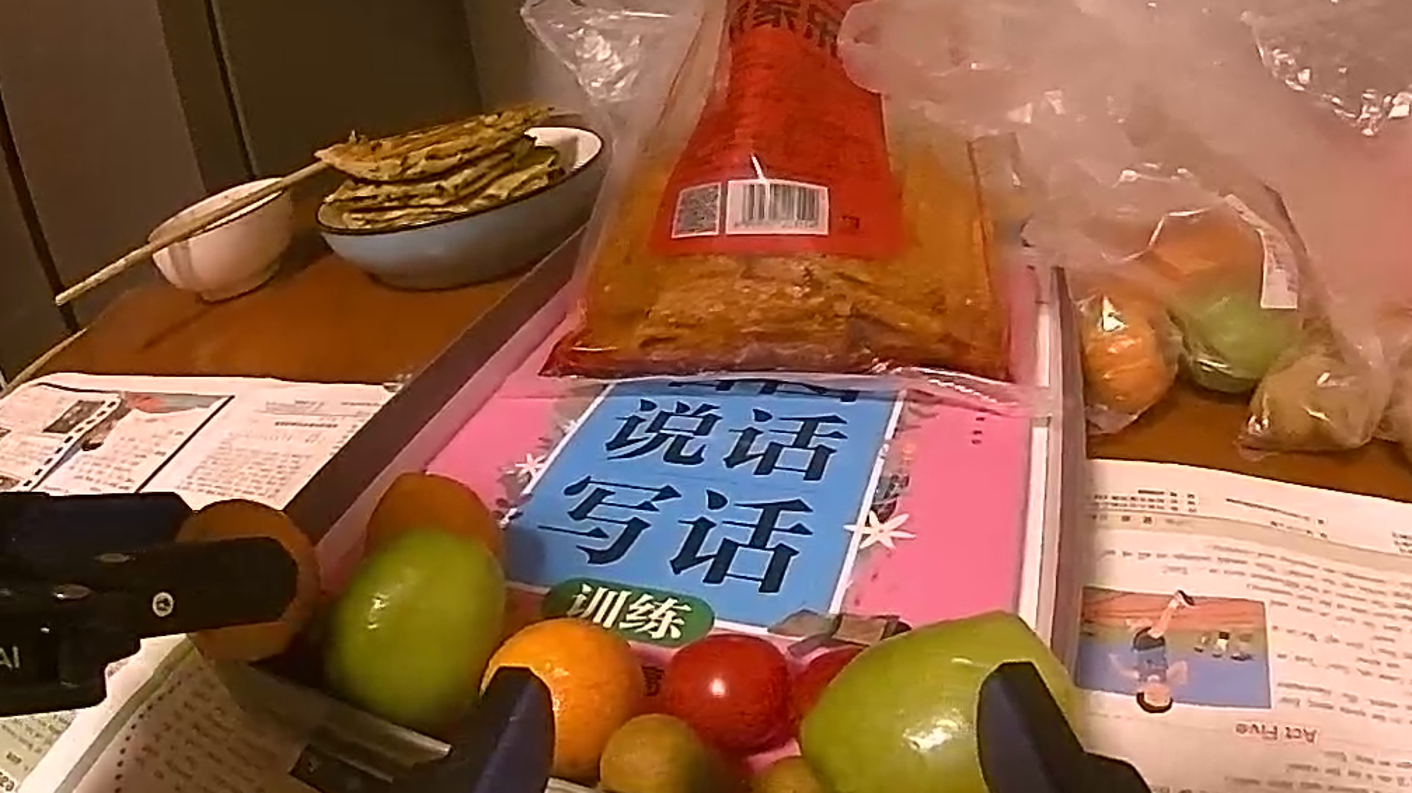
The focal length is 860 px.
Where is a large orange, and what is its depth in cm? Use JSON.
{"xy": [418, 498], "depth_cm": 22.2}
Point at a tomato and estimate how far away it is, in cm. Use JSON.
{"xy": [722, 688], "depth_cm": 18.3}
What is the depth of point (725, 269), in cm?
31.3
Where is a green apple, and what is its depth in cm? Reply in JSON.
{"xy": [418, 618], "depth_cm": 18.3}
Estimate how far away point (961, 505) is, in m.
0.262
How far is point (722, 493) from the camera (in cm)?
27.4
